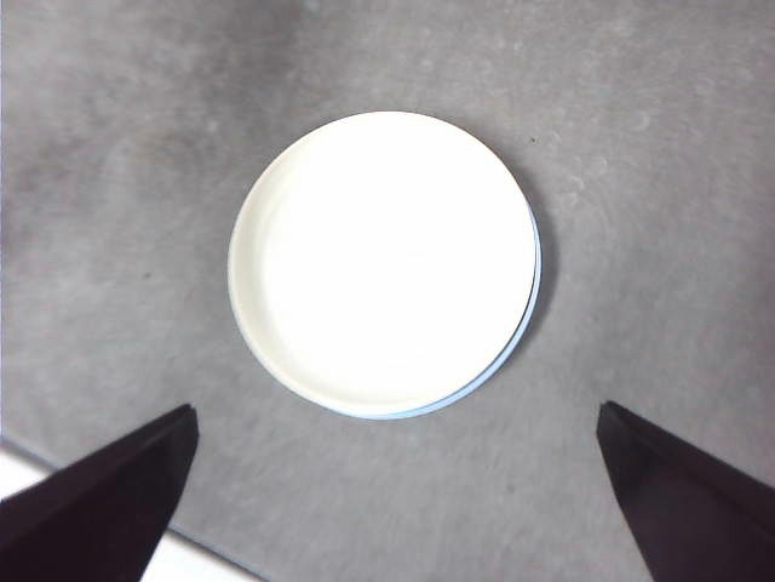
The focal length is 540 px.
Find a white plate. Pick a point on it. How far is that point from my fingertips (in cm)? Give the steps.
Where the fingertips would meet: at (401, 420), depth ≈ 12.3 cm
White plate: at (385, 255), depth ≈ 39.2 cm
Forward = object depth - fingertip depth = 39.2 - 12.3 = 26.9 cm
Right of the fingertips ≈ -0.9 cm
Down from the fingertips ≈ -5.4 cm
Total distance = √(forward² + right² + down²) = √(26.9² + (-0.9)² + (-5.4)²) = 27.5 cm
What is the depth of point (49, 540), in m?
0.078
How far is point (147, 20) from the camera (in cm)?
51.5
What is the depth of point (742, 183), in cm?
35.1
